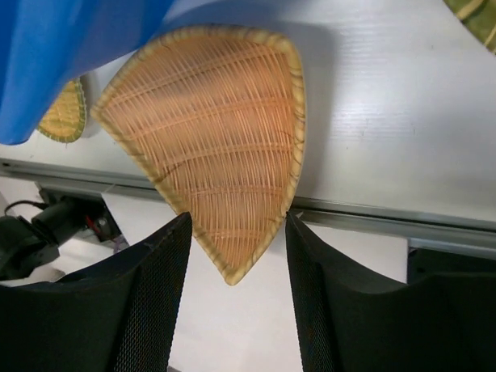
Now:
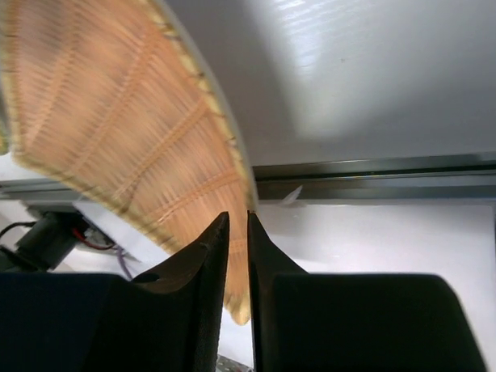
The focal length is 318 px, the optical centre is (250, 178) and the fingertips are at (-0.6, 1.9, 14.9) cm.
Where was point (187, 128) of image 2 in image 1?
[249, 150]
